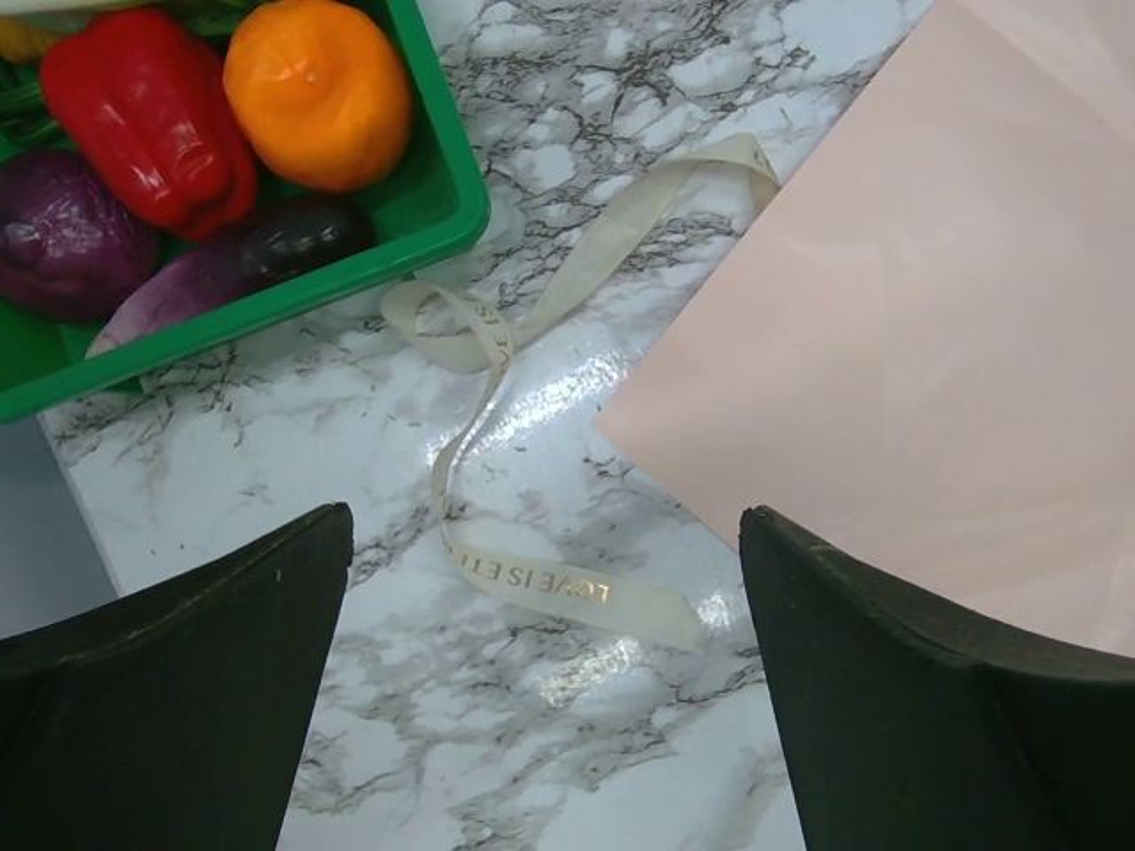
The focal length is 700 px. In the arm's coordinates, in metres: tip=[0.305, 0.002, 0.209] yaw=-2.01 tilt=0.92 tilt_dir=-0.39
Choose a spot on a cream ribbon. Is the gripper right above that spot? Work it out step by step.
Cream ribbon: at (573, 593)
Where the gripper would land: (587, 489)
Gap right in the picture ~ -0.007 m
Gap up in the picture ~ -0.051 m
Picture right, in the arm's axes = (cos(yaw), sin(yaw)) = (cos(-2.01), sin(-2.01)) = (-0.425, -0.905)
Picture up, in the arm's axes = (-sin(yaw), cos(yaw)) = (0.905, -0.425)
Move = gap right * picture right + gap up * picture up = -0.007 * (-0.425, -0.905) + (-0.051) * (0.905, -0.425) = (-0.043, 0.028) m
Target = tip + move = (0.305, 0.002) + (-0.043, 0.028) = (0.262, 0.030) m
Distance to move = sqrt((-0.043)**2 + 0.028**2) = 0.051 m
Lined up (within 0.02 m)? 0.051 >= 0.02, so no
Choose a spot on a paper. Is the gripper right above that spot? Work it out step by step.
Paper: at (900, 371)
Where the gripper would land: (587, 489)
Gap right in the picture ~ 0.149 m
Gap up in the picture ~ 0.056 m
Picture right, in the arm's axes = (cos(yaw), sin(yaw)) = (cos(-2.01), sin(-2.01)) = (-0.425, -0.905)
Picture up, in the arm's axes = (-sin(yaw), cos(yaw)) = (0.905, -0.425)
Move = gap right * picture right + gap up * picture up = 0.149 * (-0.425, -0.905) + 0.056 * (0.905, -0.425) = (-0.013, -0.159) m
Target = tip + move = (0.305, 0.002) + (-0.013, -0.159) = (0.292, -0.157) m
Distance to move = sqrt((-0.013)**2 + (-0.159)**2) = 0.160 m
Lined up (within 0.02 m)? 0.160 >= 0.02, so no
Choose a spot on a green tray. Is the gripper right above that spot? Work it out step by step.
Green tray: at (428, 208)
Where the gripper would land: (587, 489)
Gap right in the picture ~ -0.077 m
Gap up in the picture ~ 0.137 m
Picture right, in the arm's axes = (cos(yaw), sin(yaw)) = (cos(-2.01), sin(-2.01)) = (-0.425, -0.905)
Picture up, in the arm's axes = (-sin(yaw), cos(yaw)) = (0.905, -0.425)
Move = gap right * picture right + gap up * picture up = -0.077 * (-0.425, -0.905) + 0.137 * (0.905, -0.425) = (0.157, 0.011) m
Target = tip + move = (0.305, 0.002) + (0.157, 0.011) = (0.462, 0.013) m
Distance to move = sqrt(0.157**2 + 0.011**2) = 0.157 m
Lined up (within 0.02 m)? 0.157 >= 0.02, so no
